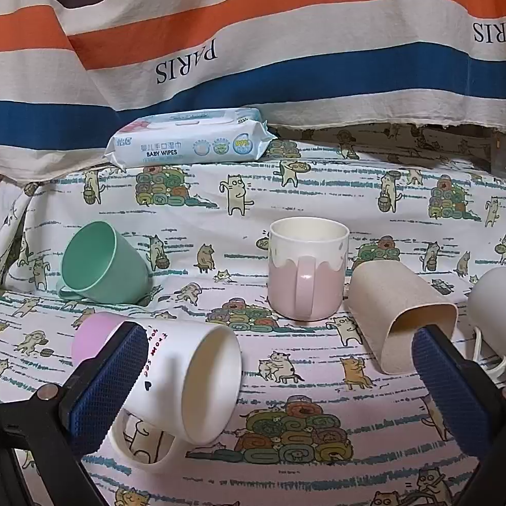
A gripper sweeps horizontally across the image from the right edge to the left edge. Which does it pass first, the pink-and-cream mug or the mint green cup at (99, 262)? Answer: the pink-and-cream mug
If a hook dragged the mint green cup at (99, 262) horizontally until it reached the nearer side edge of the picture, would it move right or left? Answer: left
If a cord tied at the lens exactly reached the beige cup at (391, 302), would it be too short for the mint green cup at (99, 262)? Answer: yes
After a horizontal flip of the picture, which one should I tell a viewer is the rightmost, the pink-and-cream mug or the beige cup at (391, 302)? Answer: the pink-and-cream mug
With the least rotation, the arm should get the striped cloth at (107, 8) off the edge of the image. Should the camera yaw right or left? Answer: right
